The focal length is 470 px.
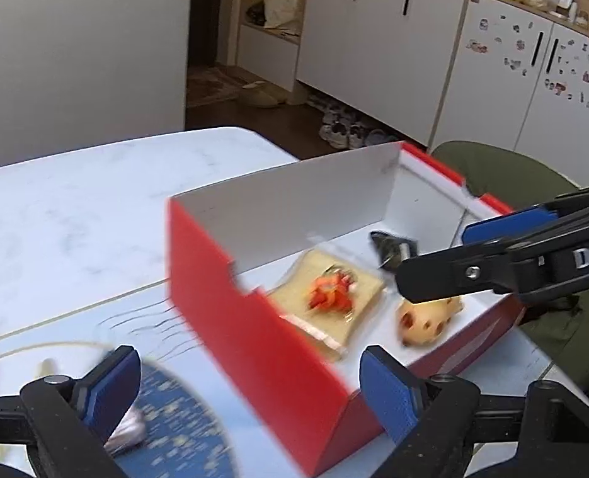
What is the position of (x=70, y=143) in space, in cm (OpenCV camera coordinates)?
(-65.5, -28.5, 126.0)

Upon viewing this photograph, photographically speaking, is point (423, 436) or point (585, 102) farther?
point (585, 102)

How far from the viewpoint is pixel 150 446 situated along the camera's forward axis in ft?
0.97

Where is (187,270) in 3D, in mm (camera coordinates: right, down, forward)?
(-83, 24, 359)

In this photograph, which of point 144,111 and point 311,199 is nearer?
point 311,199

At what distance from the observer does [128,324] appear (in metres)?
0.38

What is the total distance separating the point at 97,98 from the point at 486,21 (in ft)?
5.14

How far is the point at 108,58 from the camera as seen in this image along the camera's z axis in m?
1.20

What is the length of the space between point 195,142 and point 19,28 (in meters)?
0.75

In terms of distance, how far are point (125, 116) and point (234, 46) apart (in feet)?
6.55

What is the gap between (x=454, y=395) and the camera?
0.10 meters

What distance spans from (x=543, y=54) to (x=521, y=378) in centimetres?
167.9

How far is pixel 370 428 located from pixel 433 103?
80.03 inches

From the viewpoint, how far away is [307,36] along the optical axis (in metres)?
2.55

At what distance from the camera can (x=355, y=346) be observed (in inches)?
15.72

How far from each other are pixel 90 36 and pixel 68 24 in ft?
0.26

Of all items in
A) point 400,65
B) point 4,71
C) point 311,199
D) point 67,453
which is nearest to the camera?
point 67,453

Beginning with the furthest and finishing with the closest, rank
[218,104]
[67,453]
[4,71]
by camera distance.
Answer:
[218,104] → [4,71] → [67,453]

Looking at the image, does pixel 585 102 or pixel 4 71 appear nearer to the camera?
pixel 4 71

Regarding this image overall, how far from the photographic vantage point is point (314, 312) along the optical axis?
15.31 inches

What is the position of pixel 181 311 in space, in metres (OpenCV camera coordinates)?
(-0.096, 0.062, 0.395)

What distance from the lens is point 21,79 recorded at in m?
1.06

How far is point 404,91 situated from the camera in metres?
2.20
